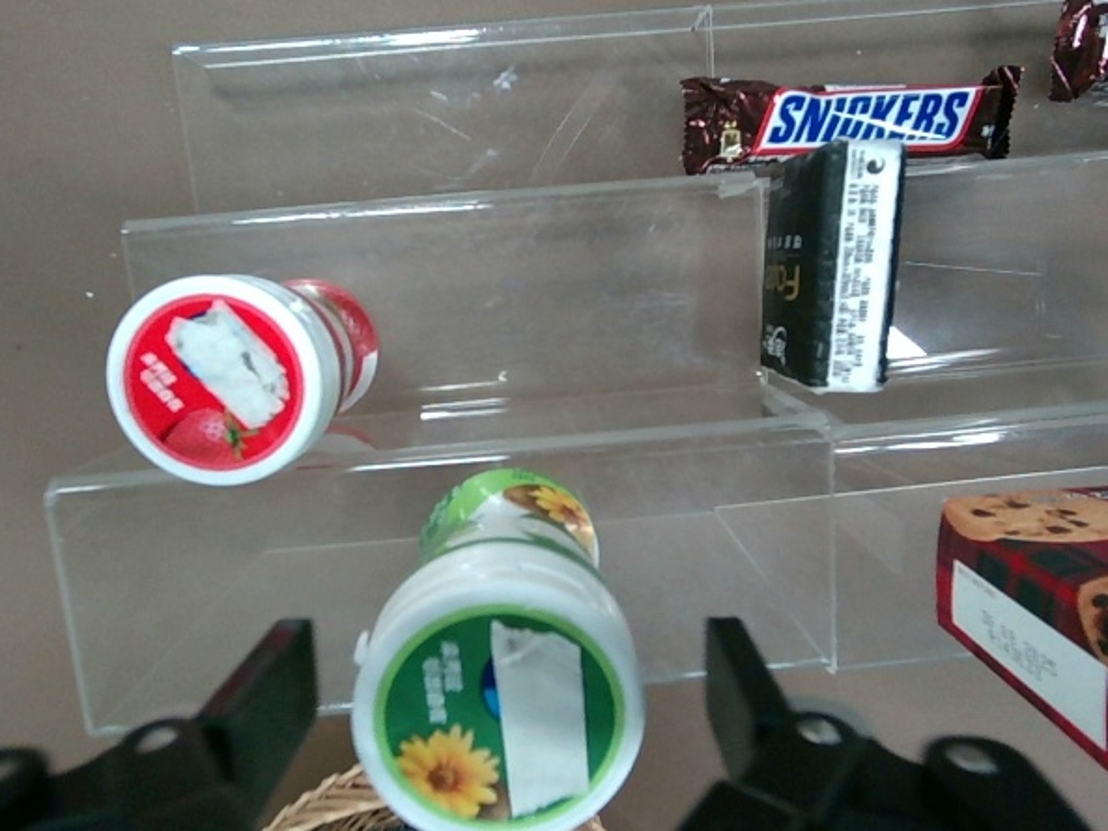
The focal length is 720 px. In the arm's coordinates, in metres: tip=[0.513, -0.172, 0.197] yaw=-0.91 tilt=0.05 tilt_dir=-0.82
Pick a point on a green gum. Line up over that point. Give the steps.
Green gum: pixel (503, 727)
Spot straight below the gripper: (513, 631)
Error right in the picture ≈ -0.001 m
Error up in the picture ≈ -0.006 m
Picture right, in the arm's axes = (cos(yaw), sin(yaw)) = (cos(-0.91), sin(-0.91)) = (0.614, -0.790)
Picture up, in the arm's axes = (-sin(yaw), cos(yaw)) = (0.790, 0.614)
Move = error right * picture right + error up * picture up = -0.001 * (0.614, -0.790) + (-0.006) * (0.790, 0.614) = (-0.005, -0.003) m
New position = tip + move = (0.513, -0.172) + (-0.005, -0.003) = (0.508, -0.175) m
Length of the move = sqrt((-0.005)^2 + (-0.003)^2) = 0.006 m
Lined up before the move (within 0.02 m)? 0.006 < 0.02, so yes
